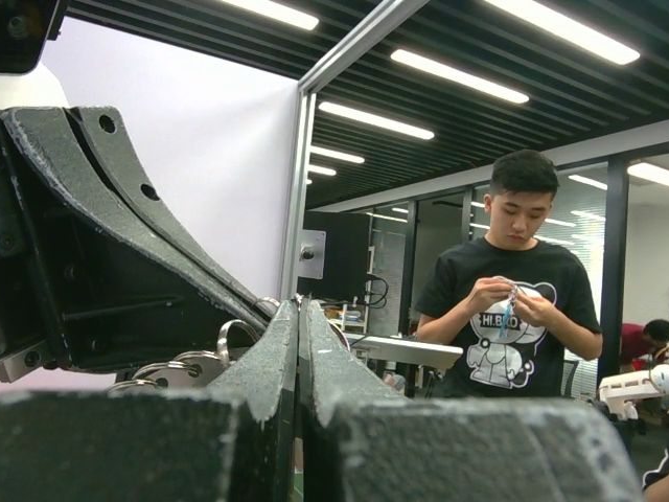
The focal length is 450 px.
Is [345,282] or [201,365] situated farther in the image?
[345,282]

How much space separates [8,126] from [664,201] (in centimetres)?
463.3

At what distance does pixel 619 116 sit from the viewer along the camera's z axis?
3.673 m

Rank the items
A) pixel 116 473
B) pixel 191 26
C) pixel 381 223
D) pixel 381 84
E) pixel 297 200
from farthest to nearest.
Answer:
pixel 381 223
pixel 381 84
pixel 191 26
pixel 297 200
pixel 116 473

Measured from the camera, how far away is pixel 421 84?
340.7 cm

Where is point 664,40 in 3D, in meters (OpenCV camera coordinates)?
(1.918, -1.231, 2.747)

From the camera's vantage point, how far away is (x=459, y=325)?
1.162 metres

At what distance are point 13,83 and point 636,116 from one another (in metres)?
4.382

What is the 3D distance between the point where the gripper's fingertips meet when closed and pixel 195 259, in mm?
46

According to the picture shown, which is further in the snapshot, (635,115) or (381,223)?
(381,223)

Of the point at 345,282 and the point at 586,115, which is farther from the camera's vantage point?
the point at 586,115

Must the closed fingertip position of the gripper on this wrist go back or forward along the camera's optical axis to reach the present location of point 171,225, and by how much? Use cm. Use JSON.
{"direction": "forward", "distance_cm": 2.4}

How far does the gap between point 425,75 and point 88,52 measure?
2890 millimetres

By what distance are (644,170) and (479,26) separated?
6.957ft

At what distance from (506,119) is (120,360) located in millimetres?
4154

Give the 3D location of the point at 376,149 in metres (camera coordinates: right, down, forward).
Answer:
(0.420, -1.035, 4.626)

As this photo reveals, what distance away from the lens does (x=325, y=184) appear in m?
5.702

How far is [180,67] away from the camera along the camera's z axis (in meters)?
0.823

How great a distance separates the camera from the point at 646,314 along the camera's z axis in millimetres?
3685

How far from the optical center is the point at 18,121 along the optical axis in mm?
142

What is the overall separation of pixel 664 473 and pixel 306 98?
38.57 inches

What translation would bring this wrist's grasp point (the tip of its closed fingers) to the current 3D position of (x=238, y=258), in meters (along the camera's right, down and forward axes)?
(-0.176, -0.004, 0.723)

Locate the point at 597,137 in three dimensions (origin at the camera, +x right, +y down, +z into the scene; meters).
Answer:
(2.259, -0.980, 4.024)

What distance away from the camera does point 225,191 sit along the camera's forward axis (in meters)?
0.861

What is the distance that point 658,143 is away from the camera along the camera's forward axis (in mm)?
3569

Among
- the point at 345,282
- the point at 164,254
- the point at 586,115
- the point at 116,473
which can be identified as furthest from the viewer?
the point at 586,115

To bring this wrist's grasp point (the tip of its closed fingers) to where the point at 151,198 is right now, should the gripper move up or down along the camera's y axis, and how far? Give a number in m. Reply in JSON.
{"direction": "up", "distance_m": 0.041}
